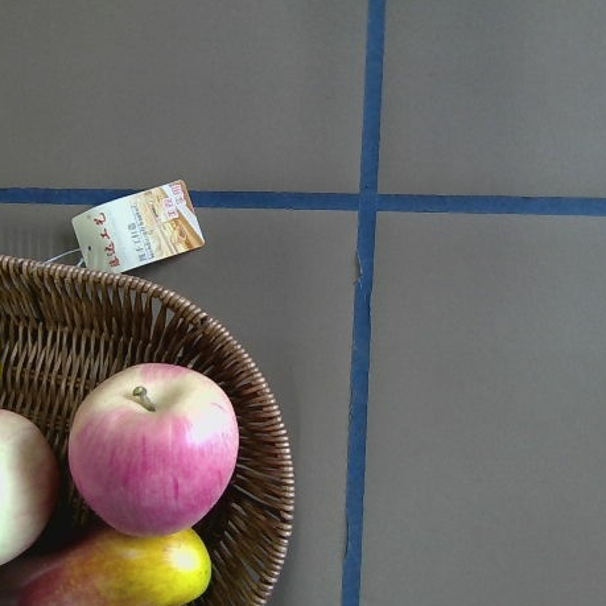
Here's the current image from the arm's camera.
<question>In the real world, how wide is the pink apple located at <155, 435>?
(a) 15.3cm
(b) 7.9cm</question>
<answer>b</answer>
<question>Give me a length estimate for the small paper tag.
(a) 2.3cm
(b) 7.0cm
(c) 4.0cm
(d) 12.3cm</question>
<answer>b</answer>
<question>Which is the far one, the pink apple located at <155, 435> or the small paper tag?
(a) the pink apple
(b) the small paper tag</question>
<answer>b</answer>
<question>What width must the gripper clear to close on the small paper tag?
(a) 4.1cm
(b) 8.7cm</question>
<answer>a</answer>
